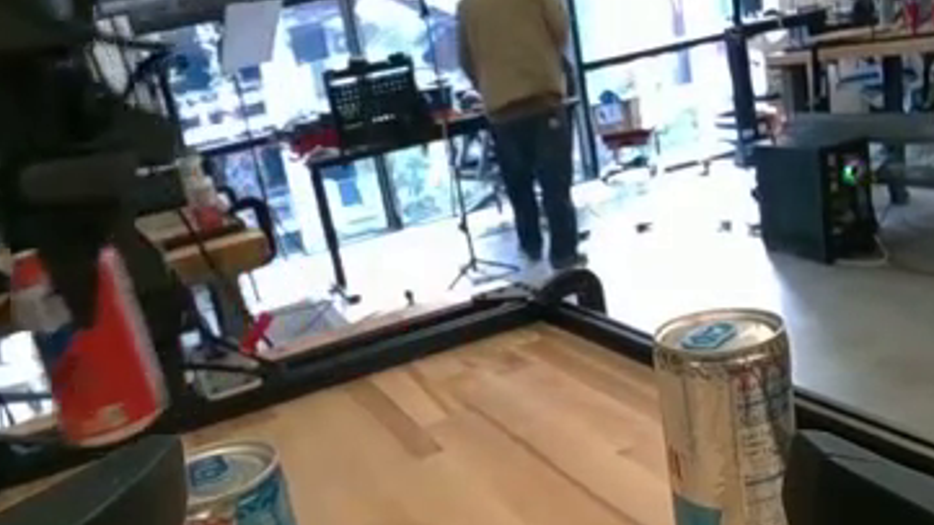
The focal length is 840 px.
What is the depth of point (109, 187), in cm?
43.9
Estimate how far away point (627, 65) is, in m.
4.487
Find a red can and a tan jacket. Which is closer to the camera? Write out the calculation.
Red can: at (99, 358), depth ≈ 50.1 cm
Tan jacket: at (513, 19), depth ≈ 332.4 cm
Comparison: 50.1 < 332.4
Answer: red can
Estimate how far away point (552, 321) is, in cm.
82.4
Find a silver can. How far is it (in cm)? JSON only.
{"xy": [720, 350], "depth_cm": 32.6}
